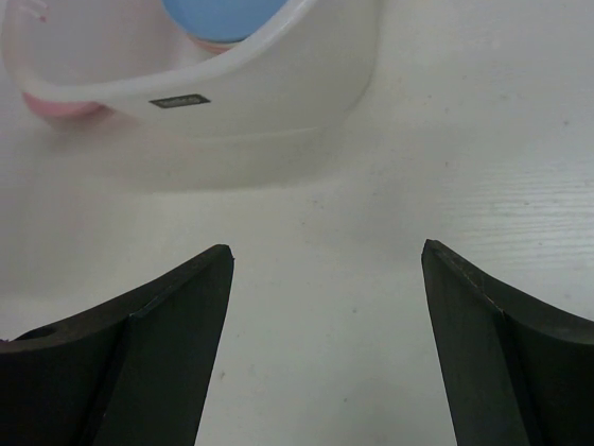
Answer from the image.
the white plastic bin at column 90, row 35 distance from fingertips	34.4cm
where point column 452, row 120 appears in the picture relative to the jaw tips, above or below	above
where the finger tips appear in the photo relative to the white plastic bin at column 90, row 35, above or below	below
